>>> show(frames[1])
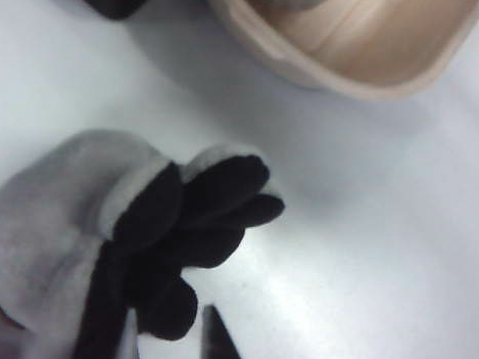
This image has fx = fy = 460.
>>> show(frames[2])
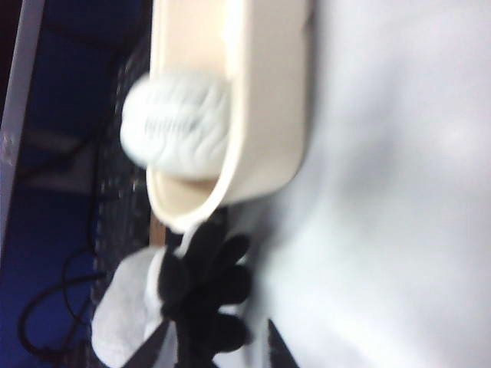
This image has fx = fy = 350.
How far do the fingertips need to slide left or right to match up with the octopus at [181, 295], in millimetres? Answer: Left 20 mm.
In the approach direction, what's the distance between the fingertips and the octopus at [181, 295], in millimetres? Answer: About 39 mm.
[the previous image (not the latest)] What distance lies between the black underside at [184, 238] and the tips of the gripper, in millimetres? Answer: About 38 mm.
